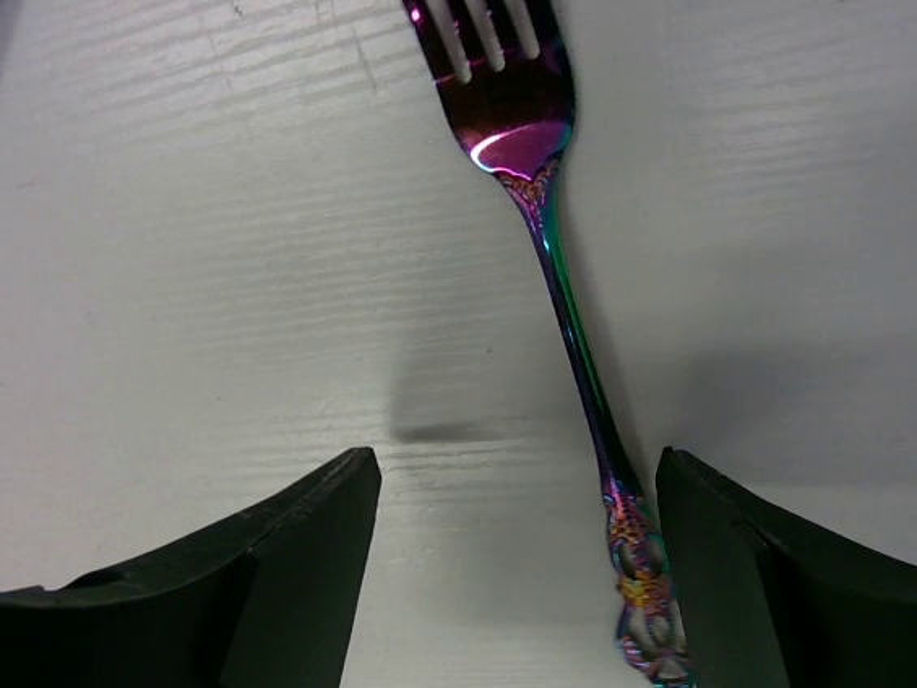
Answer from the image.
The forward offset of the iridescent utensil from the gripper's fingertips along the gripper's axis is 0.037 metres.
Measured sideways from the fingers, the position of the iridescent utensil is 0.001 metres left.
